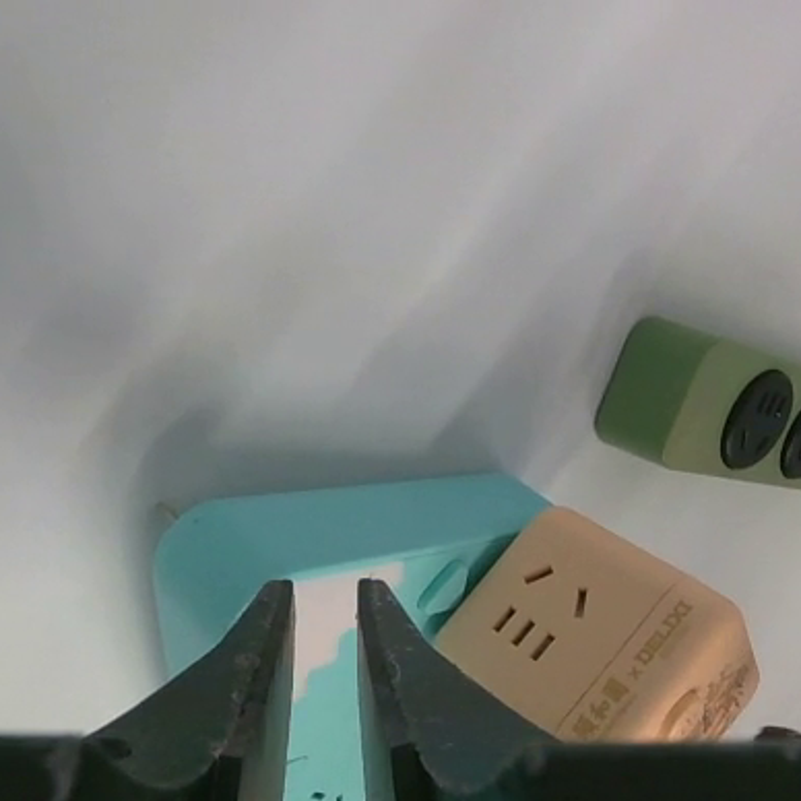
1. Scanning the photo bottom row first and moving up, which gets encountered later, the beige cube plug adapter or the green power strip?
the green power strip
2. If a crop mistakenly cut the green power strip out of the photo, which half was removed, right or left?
right
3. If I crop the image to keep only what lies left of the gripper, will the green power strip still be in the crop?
no
